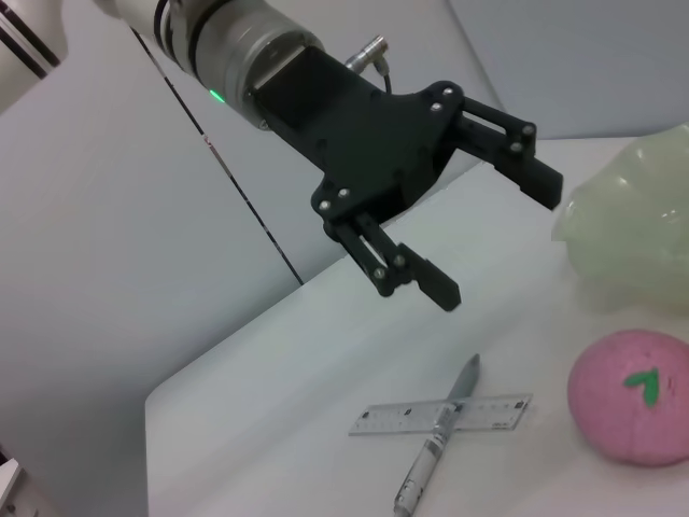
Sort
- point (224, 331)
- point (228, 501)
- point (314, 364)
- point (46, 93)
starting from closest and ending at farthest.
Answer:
point (228, 501) → point (314, 364) → point (46, 93) → point (224, 331)

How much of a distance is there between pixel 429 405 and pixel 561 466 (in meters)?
0.13

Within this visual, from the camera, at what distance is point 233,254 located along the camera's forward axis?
0.84 meters

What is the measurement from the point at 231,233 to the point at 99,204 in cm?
16.0

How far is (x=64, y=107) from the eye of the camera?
75.2 cm

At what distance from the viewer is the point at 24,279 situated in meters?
0.76

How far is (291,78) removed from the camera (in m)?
0.34

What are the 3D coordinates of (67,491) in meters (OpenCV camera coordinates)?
(-0.350, 0.285, 0.811)

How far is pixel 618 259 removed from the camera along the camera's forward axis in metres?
0.46

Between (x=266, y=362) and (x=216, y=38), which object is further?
(x=266, y=362)

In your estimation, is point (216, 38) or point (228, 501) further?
point (228, 501)

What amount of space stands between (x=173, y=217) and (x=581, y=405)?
0.60 metres

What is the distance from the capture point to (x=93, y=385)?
2.635ft

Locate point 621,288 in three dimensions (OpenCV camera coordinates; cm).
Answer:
(19.0, 2.0, 46.3)

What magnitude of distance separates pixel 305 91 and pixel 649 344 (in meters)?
0.21

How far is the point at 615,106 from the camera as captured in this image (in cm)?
69.6

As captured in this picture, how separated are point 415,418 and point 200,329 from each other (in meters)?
0.45

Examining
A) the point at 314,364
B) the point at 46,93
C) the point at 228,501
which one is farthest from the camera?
the point at 46,93

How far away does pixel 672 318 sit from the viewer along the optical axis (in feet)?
1.33

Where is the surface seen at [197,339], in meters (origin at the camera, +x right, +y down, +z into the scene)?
(-0.198, 0.102, 0.841)

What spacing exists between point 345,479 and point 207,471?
0.551ft

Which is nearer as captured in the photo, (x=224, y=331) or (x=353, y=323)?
(x=353, y=323)

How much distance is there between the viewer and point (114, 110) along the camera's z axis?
0.77 meters
